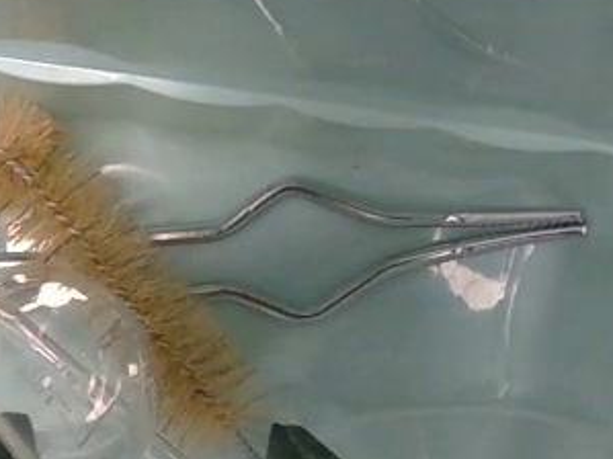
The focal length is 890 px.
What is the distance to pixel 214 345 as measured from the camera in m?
0.199

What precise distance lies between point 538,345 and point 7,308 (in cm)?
13.3

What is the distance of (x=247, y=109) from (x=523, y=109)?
0.068m

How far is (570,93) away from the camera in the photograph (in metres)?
0.232

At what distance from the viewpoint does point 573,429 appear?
0.236 metres

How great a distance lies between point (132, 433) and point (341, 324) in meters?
0.059

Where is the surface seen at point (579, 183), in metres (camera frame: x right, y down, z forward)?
(0.065, -0.010, 0.233)

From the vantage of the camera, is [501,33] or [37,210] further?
[501,33]

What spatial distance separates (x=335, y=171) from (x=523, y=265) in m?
0.053

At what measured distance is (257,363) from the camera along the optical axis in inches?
8.76

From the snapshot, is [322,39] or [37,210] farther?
[322,39]

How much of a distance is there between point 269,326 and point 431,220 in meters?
0.047

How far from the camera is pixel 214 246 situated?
0.220 meters

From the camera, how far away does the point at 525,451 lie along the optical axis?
0.234 meters

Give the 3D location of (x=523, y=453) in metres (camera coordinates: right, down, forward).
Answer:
(0.055, 0.058, 0.234)

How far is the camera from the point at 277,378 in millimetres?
223

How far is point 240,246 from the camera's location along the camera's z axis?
0.723ft

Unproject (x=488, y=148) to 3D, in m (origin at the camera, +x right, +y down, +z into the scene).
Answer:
(0.043, -0.019, 0.229)

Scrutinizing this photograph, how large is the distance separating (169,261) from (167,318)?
0.086 ft

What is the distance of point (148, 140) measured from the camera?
211 mm
